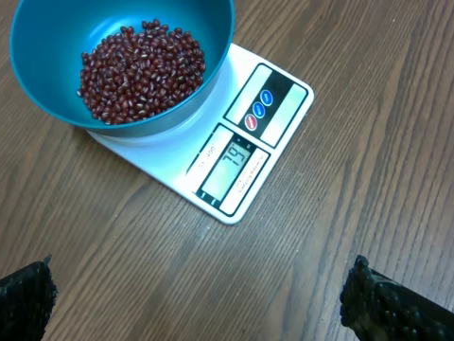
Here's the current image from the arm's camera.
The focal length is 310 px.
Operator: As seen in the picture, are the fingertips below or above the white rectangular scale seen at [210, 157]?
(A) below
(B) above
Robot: A
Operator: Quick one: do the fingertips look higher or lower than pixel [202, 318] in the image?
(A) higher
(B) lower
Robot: A
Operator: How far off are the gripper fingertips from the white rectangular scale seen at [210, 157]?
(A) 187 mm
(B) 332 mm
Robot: A
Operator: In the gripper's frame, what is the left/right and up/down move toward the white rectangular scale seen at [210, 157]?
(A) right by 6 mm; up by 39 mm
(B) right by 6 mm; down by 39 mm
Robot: B
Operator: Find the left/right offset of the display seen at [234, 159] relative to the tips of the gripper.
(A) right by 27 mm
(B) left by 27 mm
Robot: A
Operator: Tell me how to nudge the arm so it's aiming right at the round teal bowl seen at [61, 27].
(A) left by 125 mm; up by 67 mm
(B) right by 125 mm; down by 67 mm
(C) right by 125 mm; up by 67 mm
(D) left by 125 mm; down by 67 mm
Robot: A
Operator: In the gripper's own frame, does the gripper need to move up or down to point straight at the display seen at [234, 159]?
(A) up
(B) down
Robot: B
